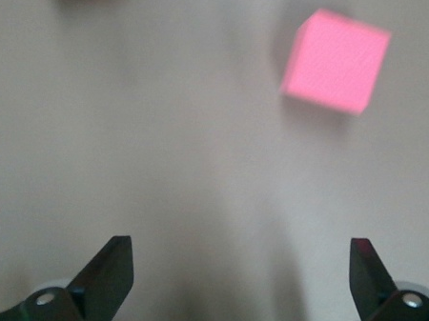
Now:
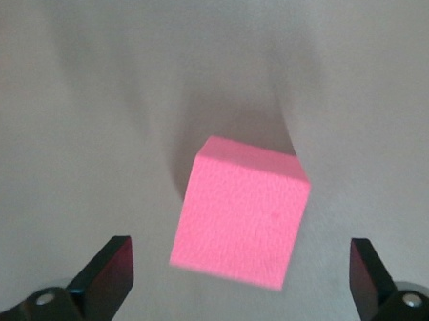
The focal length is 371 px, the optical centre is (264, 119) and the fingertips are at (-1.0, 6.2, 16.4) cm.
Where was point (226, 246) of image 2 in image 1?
[328, 77]
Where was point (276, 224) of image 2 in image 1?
[363, 64]
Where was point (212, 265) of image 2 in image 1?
[318, 89]
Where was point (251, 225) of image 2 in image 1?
[345, 64]
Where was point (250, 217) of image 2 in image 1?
[346, 58]
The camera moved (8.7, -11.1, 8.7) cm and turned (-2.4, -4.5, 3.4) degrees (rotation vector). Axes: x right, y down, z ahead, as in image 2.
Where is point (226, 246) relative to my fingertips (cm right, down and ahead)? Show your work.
Same point in image 1: (328, 77)
Lens distortion: small
With the camera's turn undone = (328, 77) rotated by (2.4, 4.5, -3.4) degrees = (356, 56)
Shift in y = 56 - 246 = -190 px
Pixels from centre = 56 - 119 = -63 px
Depth = (focal length * move down - pixels from centre * move ahead) / shift = (371 * (-11.1) - (-63) * 8.7) / (-190) = (-4118.1 - (-548.1)) / (-190) = -3570 / (-190) = 18.8 cm
Right of the camera = (x - centre x) * depth / focal length = (226 - 264) * 18.8 / 371 = -1.9 cm
Down from the camera = (y - centre y) * depth / focal length = (246 - 119) * 18.8 / 371 = 6.4 cm
Offset = (right, down, depth) - fingertips = (-1.9, 6.4, 18.8) - (-1.0, 6.2, 16.4) = (-0.9, 0.2, 2.4) cm
If I closed now, would that point be between the fingertips? no
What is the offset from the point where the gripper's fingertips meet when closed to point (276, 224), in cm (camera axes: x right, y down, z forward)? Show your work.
Same point in image 1: (363, 64)
Lens distortion: small
With the camera's turn undone = (363, 64) rotated by (2.4, 4.5, -3.4) degrees = (392, 40)
Shift in y = 40 - 224 = -184 px
Pixels from centre = 40 - 119 = -79 px
Depth = (focal length * move down - pixels from centre * move ahead) / shift = (371 * (-11.1) - (-79) * 8.7) / (-184) = (-4118.1 - (-687.3)) / (-184) = -3430.8 / (-184) = 18.6 cm
Right of the camera = (x - centre x) * depth / focal length = (276 - 264) * 18.6 / 371 = 0.6 cm
Down from the camera = (y - centre y) * depth / focal length = (224 - 119) * 18.6 / 371 = 5.3 cm
Offset = (right, down, depth) - fingertips = (0.6, 5.3, 18.6) - (-1.0, 6.2, 16.4) = (1.6, -0.9, 2.2) cm
If I closed now, would that point be between the fingertips? no
